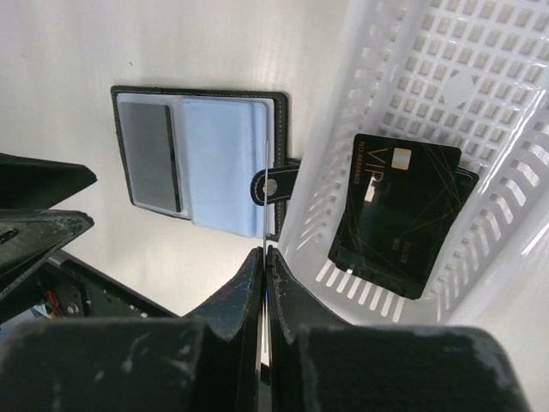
> Given the card holder located at 193,145, is the dark tucked card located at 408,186 left or right of it in the image? Return JSON.
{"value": "right"}
> Getting the card holder located at 193,145 to the white ribbed tray located at 444,72 means moving it which way on screen, right or left? Return JSON.
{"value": "right"}
> To bring the white ribbed tray located at 444,72 over to the card holder located at 193,145, does the robot need to move it down or up in the image? Return JSON.
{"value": "down"}
> Given a maximum jaw aperture of 10 cm, is the dark tucked card too wide to be grasped between the jaws? Return JSON.
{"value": false}
> Which is it for the white ribbed tray located at 444,72 to reach the card holder located at 193,145: farther from the camera, or closer to it? Return JSON.
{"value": "farther"}
> Assuming the dark tucked card stays put, should the white ribbed tray located at 444,72 be carried down or up in the picture to reach it? Return JSON.
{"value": "down"}
